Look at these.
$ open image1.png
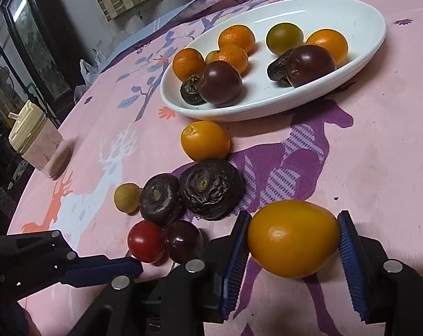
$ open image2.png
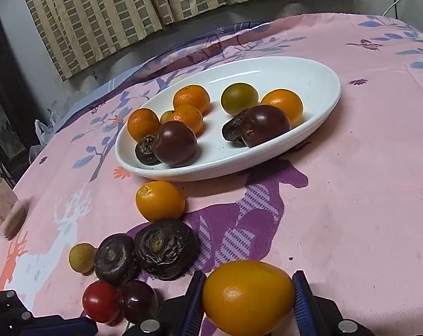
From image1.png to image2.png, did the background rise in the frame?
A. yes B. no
B
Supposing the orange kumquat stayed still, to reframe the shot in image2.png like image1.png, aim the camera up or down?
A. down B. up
A
